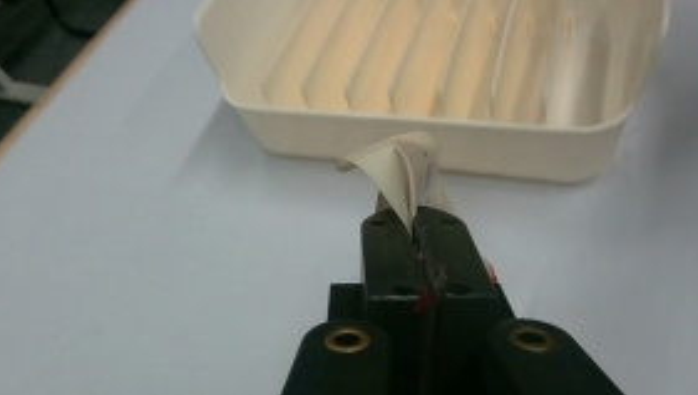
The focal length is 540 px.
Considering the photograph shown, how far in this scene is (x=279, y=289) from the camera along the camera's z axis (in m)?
0.294

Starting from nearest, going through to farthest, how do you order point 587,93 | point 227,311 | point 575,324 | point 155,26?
point 575,324
point 227,311
point 587,93
point 155,26

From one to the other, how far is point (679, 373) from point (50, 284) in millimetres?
347

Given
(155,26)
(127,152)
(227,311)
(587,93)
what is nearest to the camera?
(227,311)

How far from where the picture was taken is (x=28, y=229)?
0.372m

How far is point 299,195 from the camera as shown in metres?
0.333

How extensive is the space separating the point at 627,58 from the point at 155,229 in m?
0.293

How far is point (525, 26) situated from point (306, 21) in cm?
12.8

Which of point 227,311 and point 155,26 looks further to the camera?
point 155,26

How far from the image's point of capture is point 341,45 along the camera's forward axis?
1.051ft

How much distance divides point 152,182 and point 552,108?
262 mm

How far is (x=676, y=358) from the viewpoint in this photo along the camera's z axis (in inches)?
8.81

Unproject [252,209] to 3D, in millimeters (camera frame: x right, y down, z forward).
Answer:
(-60, 8, 335)

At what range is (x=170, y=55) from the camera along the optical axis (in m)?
0.468

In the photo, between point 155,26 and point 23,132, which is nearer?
point 23,132

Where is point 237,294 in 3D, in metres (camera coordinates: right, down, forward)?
(-0.062, 0.054, 0.298)

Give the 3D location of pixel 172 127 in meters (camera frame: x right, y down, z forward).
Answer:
(-0.130, -0.051, 0.405)

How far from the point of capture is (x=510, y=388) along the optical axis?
65 millimetres

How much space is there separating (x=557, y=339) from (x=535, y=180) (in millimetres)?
240

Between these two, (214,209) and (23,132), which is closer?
(214,209)

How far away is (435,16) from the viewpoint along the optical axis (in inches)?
12.70

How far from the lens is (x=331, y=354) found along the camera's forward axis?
0.228 ft

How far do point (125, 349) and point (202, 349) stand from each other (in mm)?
47
